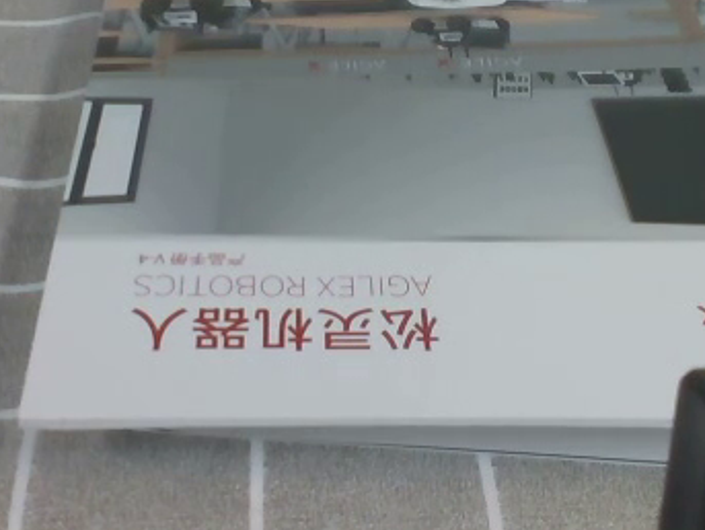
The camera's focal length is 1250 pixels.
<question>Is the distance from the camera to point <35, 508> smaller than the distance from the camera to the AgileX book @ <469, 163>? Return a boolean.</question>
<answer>true</answer>
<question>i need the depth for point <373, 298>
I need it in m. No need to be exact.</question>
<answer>approximately 0.27 m</answer>
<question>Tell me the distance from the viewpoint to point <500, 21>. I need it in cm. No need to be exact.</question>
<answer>approximately 35 cm</answer>
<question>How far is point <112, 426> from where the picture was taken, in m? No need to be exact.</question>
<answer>approximately 0.25 m</answer>
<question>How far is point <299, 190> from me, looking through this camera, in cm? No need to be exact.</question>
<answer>approximately 30 cm</answer>
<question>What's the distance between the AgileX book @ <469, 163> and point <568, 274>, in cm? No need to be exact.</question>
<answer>approximately 4 cm</answer>
